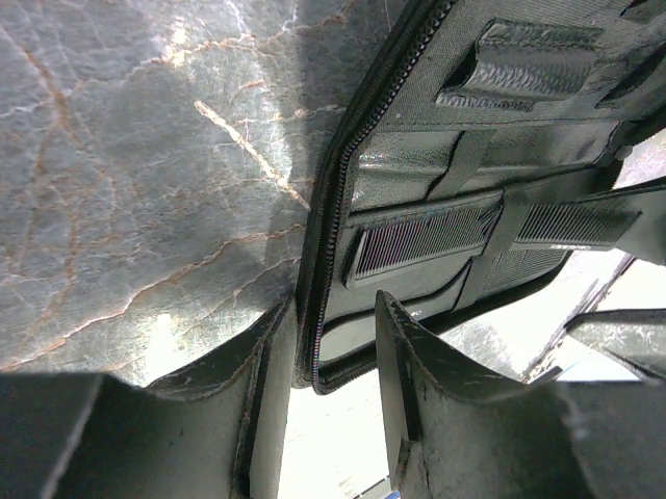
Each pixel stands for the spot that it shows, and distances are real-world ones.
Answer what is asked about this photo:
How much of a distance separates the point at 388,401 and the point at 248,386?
0.142ft

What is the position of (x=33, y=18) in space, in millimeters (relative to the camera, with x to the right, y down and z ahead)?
(-51, -39, 68)

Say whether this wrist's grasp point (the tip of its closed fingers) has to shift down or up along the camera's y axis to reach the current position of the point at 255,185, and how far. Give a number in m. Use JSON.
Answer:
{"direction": "up", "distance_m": 0.037}

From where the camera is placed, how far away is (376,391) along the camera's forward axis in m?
0.251

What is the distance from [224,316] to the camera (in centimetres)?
13.5

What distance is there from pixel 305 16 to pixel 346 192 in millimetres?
48

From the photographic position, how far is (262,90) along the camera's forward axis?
99mm

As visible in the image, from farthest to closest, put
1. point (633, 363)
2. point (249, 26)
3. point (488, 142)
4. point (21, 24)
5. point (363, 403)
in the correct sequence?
point (363, 403), point (633, 363), point (488, 142), point (249, 26), point (21, 24)

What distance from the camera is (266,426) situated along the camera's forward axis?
0.086 m

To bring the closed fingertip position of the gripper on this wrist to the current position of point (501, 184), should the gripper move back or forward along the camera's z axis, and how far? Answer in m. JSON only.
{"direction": "forward", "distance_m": 0.033}

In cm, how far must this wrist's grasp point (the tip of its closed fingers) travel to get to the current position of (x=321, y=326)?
1.1

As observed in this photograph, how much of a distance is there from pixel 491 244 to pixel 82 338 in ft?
0.566

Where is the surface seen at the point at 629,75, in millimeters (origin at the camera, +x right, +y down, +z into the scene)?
(117, -71, 163)

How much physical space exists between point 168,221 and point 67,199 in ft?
0.075

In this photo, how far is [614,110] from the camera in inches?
7.26

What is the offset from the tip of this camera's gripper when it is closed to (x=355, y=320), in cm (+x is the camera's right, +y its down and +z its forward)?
(0.8, 1.0, 1.9)

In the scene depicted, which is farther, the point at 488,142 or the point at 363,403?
the point at 363,403

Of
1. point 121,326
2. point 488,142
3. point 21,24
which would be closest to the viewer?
point 21,24

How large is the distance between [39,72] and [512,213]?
18.6 centimetres

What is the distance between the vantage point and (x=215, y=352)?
0.300 feet

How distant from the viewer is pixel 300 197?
0.125 m

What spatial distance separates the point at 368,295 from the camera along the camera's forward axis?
0.167 meters

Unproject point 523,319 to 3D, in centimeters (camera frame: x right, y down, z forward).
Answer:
(16.4, 6.1, 36.0)

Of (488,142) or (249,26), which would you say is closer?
(249,26)

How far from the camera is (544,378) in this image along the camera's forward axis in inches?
23.71

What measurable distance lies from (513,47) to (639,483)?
0.112 metres

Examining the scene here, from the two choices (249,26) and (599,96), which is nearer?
(249,26)
